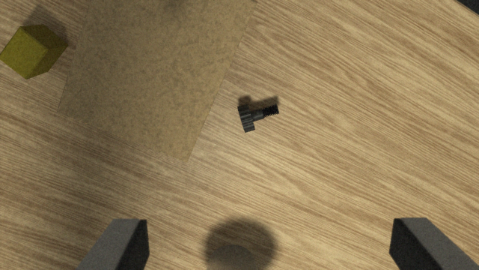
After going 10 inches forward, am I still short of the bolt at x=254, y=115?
No.

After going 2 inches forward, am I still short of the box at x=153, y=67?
Yes.

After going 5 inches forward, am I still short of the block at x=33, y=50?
Yes.

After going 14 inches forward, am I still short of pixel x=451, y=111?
No.

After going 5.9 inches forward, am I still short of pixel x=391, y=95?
Yes.

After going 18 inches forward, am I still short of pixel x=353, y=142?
No.

